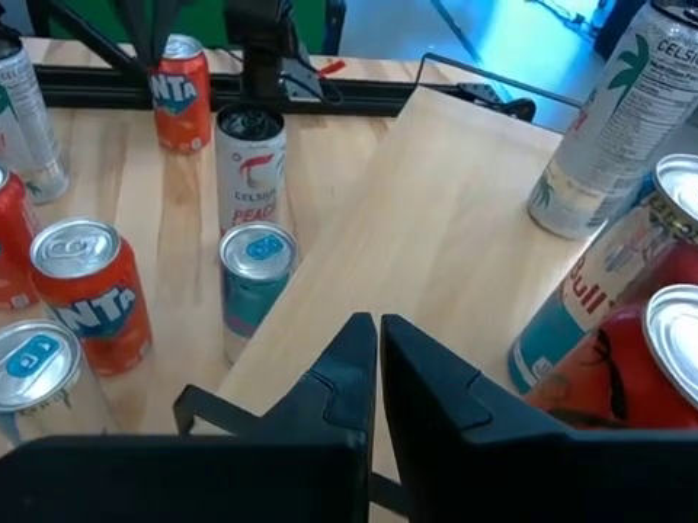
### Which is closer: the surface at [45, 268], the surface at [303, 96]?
The surface at [45, 268].

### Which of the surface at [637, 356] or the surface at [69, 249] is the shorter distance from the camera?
The surface at [637, 356].

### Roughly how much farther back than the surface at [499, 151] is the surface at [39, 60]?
Approx. 231 millimetres.

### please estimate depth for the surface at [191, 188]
Approx. 538 millimetres.

